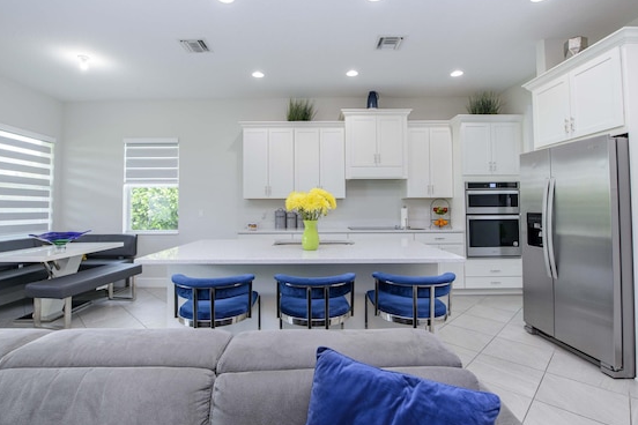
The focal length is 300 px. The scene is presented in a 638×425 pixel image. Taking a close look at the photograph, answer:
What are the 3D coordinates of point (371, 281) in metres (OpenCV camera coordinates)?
(0.42, 0.56, 2.49)

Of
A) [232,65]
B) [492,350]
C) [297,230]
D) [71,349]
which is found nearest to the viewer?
[71,349]

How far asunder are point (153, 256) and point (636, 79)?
11.9 ft

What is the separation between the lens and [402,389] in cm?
70

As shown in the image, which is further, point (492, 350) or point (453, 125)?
point (453, 125)

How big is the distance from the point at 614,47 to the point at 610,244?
145cm

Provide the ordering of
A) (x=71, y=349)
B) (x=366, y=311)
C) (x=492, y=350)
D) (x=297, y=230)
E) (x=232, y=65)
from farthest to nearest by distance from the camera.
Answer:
(x=297, y=230), (x=232, y=65), (x=492, y=350), (x=366, y=311), (x=71, y=349)

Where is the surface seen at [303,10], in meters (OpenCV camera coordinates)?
(-0.15, -1.83, 2.84)

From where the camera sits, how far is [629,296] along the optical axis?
7.53 ft

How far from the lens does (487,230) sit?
4418mm

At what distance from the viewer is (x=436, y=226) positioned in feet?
15.9

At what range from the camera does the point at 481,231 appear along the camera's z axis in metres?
4.41

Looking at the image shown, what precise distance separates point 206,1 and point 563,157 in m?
3.32

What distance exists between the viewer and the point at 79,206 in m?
4.82

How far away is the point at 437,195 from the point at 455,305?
1621 mm

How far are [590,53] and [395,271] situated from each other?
7.59 ft

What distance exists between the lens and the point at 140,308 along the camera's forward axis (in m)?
3.64

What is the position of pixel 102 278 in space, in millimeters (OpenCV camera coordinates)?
(-2470, 758, 3289)

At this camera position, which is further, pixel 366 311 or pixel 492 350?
pixel 492 350

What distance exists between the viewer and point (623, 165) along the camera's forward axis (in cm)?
237

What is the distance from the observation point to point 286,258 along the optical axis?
6.68ft

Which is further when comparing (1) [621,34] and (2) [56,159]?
(2) [56,159]

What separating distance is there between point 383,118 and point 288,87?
57.6 inches
